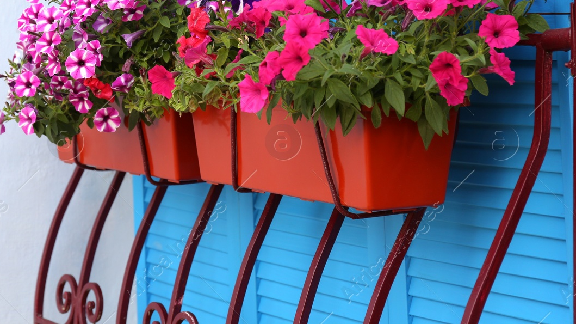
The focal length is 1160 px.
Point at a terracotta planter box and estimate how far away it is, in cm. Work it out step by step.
Location: (350, 156)
Endpoints: (198, 145), (448, 171)
Apparent size = sqrt((448 - 198)**2 + (171 - 145)**2) = 251 px
Physical size ~ 48.0 cm
Depth = focal length * physical size / apparent size = 1160 * 48.0 / 251 = 221.8 cm
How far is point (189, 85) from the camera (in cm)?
239.5
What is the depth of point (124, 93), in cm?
263.4
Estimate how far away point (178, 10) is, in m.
2.540
